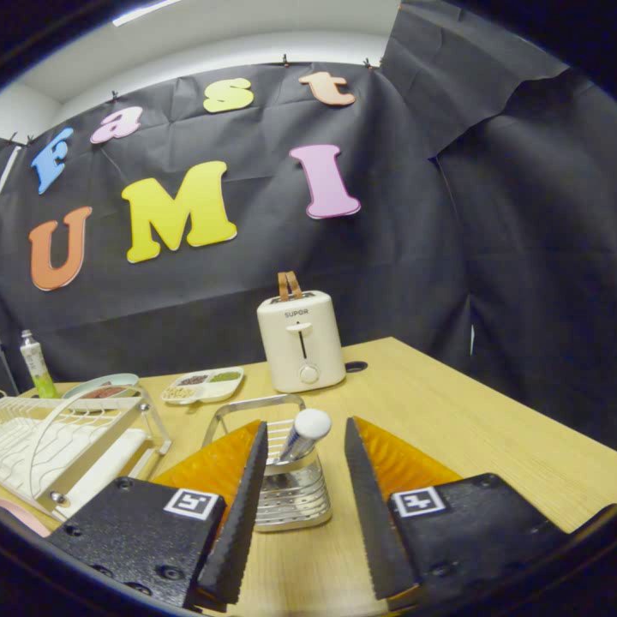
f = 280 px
Prompt: What's the white toaster at 296,322's width (metres)? Round it.
Response: 0.11 m

Prompt: What is the depth value of the white toaster at 296,322 (metres)? Round it.
Response: 0.39 m

